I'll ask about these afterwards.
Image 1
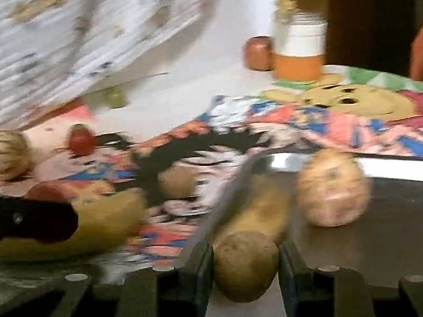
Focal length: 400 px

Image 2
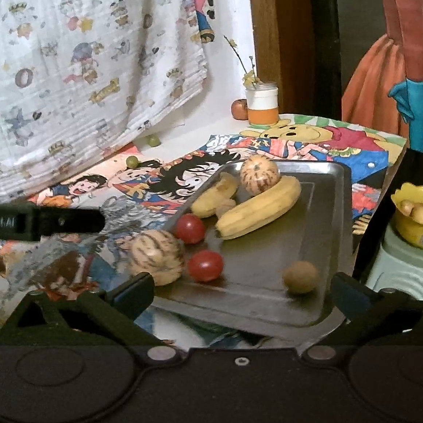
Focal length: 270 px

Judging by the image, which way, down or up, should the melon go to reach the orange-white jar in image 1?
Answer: up
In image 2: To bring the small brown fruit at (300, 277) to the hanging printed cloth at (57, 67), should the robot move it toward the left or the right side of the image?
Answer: left
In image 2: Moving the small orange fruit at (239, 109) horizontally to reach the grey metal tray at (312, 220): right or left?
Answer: right
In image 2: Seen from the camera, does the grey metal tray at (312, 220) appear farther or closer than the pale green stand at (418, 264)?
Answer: closer
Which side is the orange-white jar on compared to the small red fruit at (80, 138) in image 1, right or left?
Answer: right
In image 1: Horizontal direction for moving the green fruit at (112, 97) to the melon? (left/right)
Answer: right
